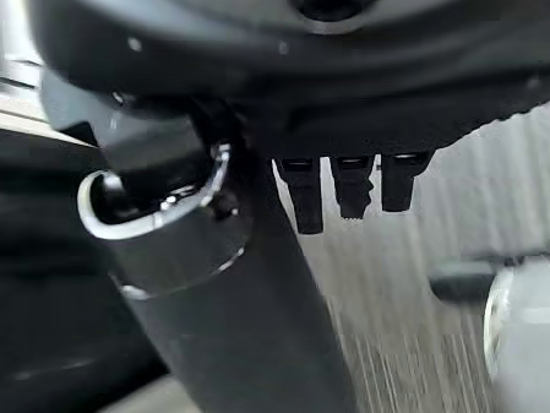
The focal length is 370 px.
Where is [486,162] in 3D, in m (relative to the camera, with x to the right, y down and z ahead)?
(0.306, -0.063, 0.522)

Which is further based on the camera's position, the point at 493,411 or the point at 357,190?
the point at 493,411

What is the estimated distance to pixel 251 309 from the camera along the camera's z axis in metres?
0.063

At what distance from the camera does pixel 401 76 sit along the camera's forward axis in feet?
0.164

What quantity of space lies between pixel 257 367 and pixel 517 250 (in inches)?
21.85

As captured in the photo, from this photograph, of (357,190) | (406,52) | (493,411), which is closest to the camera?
(406,52)

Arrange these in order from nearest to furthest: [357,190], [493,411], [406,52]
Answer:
[406,52], [357,190], [493,411]

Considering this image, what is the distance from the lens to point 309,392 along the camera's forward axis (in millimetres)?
73

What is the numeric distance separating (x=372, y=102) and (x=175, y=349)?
54mm

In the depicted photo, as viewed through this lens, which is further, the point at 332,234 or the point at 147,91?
the point at 332,234

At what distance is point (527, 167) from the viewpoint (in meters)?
0.504

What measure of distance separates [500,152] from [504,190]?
0.179ft

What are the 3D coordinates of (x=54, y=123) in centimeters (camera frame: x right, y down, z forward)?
(-3.3, -1.2, 6.0)

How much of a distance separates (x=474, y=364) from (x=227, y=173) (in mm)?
596

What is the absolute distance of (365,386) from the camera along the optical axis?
56.5 centimetres

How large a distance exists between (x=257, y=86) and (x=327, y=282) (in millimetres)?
568

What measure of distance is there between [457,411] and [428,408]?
0.043m

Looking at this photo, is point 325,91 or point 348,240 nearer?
point 325,91

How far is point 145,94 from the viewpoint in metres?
0.056

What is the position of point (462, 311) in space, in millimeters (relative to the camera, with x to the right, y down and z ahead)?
(279, 157, 517)

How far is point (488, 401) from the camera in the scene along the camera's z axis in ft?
1.636

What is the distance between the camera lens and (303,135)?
6.7 centimetres

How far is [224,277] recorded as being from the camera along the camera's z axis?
0.060 meters
